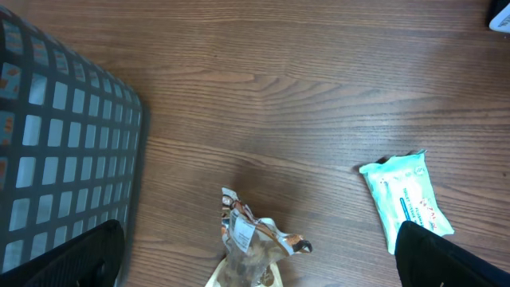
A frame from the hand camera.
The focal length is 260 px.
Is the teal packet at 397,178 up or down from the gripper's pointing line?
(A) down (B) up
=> A
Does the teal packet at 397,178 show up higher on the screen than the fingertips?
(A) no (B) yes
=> B
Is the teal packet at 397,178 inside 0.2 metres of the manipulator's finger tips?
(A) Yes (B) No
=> B
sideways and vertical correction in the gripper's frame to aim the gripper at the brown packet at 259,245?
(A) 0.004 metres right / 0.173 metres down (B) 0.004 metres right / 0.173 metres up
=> A
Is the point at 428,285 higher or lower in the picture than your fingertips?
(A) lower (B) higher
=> A
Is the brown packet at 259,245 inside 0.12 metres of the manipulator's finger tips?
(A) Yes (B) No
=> B
